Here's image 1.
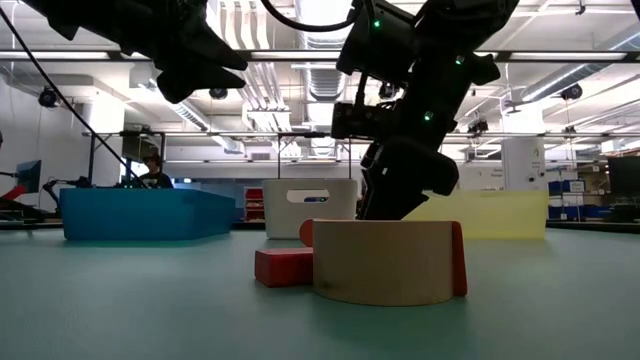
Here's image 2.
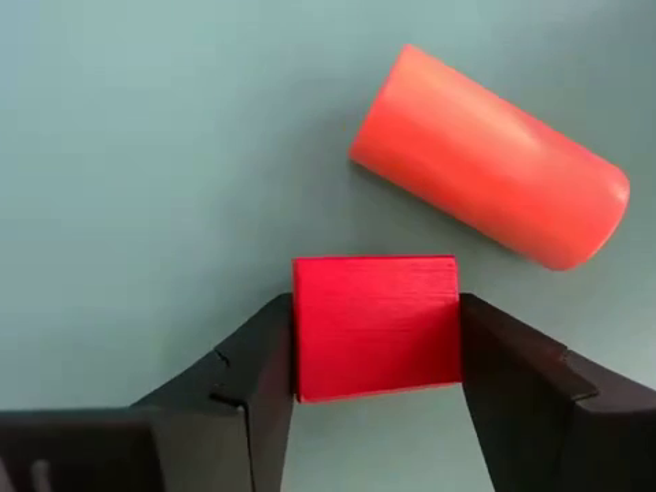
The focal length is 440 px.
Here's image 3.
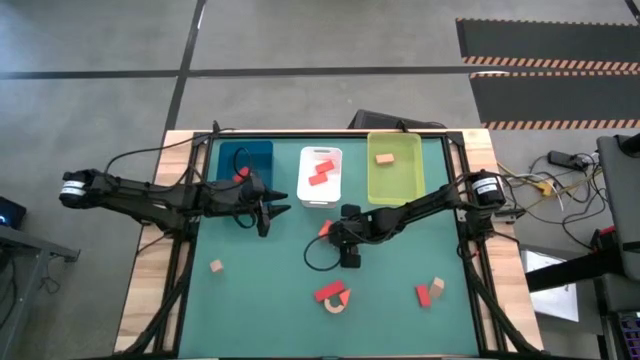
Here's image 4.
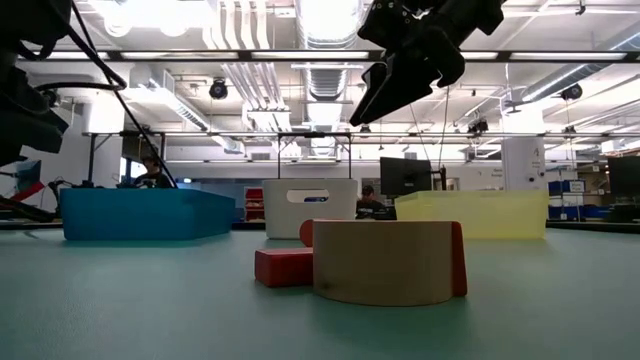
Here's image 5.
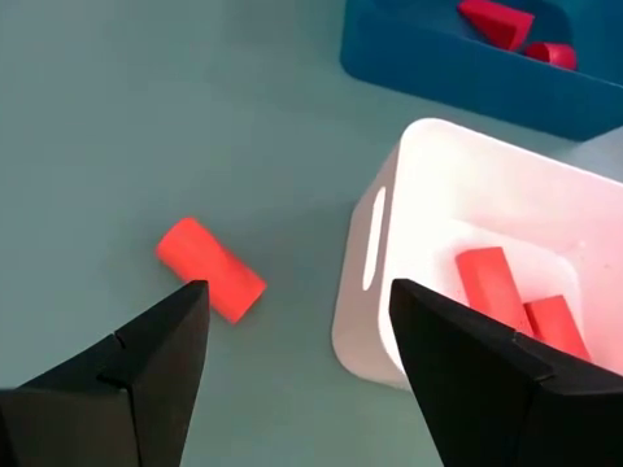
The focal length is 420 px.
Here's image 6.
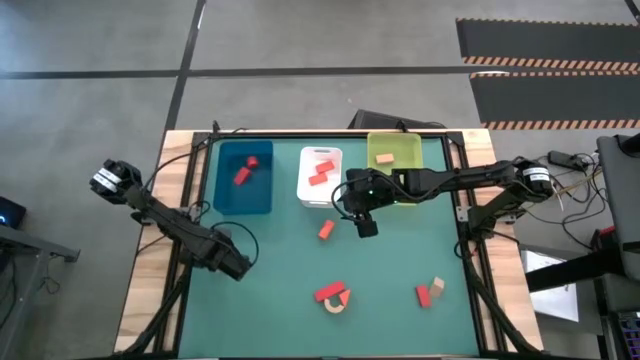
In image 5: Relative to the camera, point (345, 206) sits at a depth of 29.2 centimeters.
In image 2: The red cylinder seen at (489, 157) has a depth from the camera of 9.5 centimeters.
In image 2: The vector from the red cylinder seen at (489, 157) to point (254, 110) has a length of 6.1 centimeters.
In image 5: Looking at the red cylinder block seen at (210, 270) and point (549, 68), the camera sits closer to the red cylinder block seen at (210, 270).
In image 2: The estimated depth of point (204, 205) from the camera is 11.3 centimeters.
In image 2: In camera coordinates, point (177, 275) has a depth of 11.1 centimeters.
